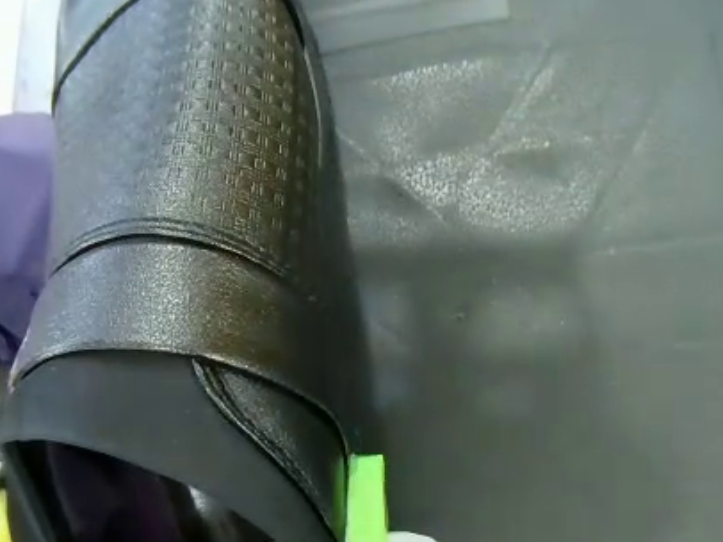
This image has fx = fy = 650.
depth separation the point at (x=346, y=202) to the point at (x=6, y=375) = 63.6 cm
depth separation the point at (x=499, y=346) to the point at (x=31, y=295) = 49.4 cm
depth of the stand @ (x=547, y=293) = 19.2 cm
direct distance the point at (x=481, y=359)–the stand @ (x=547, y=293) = 2.9 cm
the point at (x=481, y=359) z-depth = 19.7 cm
